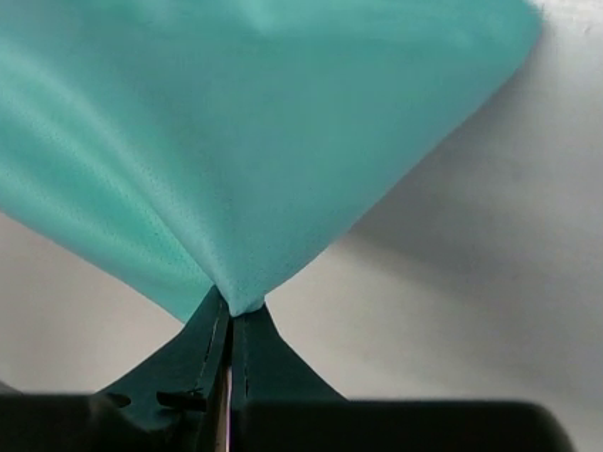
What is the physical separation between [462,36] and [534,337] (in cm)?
14.3

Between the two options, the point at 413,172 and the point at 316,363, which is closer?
the point at 413,172

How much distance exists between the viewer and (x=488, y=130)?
0.252 m

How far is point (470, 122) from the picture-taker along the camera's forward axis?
0.836 ft

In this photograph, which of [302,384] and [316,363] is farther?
[316,363]

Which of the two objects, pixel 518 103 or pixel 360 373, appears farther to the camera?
pixel 360 373

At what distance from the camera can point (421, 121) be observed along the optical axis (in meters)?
0.229

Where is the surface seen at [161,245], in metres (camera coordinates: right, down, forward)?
(-0.039, 0.005, 0.153)

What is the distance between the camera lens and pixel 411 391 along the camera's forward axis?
0.307 metres

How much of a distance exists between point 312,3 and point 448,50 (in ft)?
0.205

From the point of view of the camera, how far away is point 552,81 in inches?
9.33

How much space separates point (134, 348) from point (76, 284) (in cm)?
6.5

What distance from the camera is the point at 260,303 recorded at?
125mm

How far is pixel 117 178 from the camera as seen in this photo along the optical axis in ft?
0.514

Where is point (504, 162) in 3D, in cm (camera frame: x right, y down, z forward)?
(8.9, -2.8, 25.4)

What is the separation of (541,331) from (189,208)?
0.198 metres

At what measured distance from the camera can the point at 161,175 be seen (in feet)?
0.485
